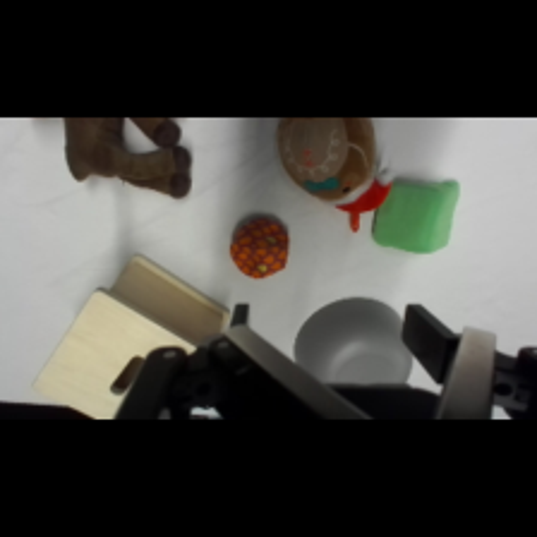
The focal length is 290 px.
Is the toy located at (260, 248) small enough across to fit a 100 millimetres opening?
Yes.
